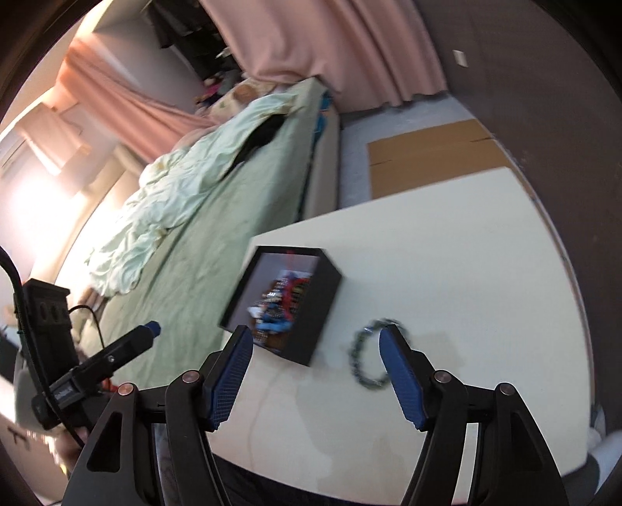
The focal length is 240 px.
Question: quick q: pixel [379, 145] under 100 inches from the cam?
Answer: Yes.

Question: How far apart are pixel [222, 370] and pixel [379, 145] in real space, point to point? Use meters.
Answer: 1.324 meters.

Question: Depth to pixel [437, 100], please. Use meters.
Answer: 1.128 meters.

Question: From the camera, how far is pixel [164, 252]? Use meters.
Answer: 0.673 meters.

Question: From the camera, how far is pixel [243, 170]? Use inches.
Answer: 26.2 inches.

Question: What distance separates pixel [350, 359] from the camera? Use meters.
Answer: 0.222 meters.

